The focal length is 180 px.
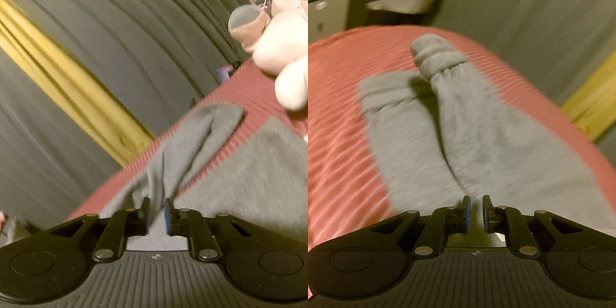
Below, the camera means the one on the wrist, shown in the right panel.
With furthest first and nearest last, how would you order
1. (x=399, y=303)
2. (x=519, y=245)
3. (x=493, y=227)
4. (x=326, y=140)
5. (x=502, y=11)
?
(x=502, y=11) > (x=326, y=140) > (x=493, y=227) > (x=519, y=245) > (x=399, y=303)

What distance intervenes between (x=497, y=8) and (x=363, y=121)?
1.266 m

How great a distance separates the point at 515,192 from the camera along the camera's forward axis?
0.607 feet

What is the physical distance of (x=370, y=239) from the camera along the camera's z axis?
6.4 centimetres

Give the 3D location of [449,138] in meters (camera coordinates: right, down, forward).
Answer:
(-0.013, -0.016, 0.179)

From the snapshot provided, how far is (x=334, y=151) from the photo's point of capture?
15.3 centimetres

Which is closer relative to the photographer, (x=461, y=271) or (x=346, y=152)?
(x=461, y=271)

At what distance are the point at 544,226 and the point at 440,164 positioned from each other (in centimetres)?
11.9

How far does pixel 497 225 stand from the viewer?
9.7 cm

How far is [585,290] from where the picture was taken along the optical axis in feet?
0.105

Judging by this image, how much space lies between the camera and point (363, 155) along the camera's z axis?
0.528ft

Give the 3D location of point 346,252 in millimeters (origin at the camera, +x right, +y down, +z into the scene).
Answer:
(-48, 39, 53)

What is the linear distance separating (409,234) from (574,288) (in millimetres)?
73

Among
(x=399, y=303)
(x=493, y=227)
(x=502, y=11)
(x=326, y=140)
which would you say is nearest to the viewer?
(x=399, y=303)

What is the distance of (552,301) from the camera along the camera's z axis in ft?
0.107

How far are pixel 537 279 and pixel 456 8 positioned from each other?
158.7 centimetres

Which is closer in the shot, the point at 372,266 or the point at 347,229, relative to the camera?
the point at 372,266

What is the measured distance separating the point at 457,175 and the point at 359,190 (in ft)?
0.310

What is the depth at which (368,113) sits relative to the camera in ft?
0.605

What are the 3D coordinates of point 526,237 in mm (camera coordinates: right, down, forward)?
(28, 36, 67)

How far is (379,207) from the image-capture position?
5.43 inches

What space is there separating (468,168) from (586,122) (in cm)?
108.7

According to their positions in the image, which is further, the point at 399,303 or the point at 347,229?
the point at 347,229
